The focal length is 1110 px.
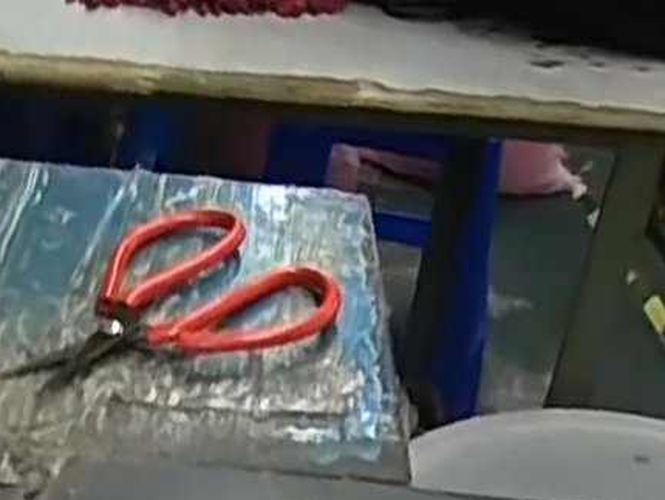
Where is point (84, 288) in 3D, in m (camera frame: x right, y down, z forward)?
(-0.095, 0.015, 0.424)

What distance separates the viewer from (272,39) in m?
0.85

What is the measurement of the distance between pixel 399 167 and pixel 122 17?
1433 mm

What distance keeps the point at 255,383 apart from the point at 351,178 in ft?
6.53

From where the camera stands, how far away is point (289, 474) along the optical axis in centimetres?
35.6

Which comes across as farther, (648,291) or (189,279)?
(648,291)

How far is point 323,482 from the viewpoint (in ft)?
1.17

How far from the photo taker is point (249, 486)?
35.2 cm

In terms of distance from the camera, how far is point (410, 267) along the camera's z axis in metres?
1.99

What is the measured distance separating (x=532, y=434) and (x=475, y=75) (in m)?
0.30

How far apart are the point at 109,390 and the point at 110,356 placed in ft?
0.05

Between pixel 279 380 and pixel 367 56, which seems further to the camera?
pixel 367 56

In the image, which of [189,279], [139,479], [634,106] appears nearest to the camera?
[139,479]

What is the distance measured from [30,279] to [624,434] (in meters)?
0.62

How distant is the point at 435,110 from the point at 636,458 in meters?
0.36

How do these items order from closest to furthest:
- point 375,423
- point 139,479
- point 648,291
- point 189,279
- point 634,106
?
point 139,479 < point 375,423 < point 189,279 < point 634,106 < point 648,291

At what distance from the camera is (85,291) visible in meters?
0.42

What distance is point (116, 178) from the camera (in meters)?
0.50

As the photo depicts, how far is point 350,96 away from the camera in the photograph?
736 millimetres

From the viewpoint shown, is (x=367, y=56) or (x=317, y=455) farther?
(x=367, y=56)

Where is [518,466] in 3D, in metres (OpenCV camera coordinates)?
(0.146, 0.170, 0.902)

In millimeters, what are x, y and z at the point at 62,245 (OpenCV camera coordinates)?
(-110, -2, 448)

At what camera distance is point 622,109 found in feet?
2.42
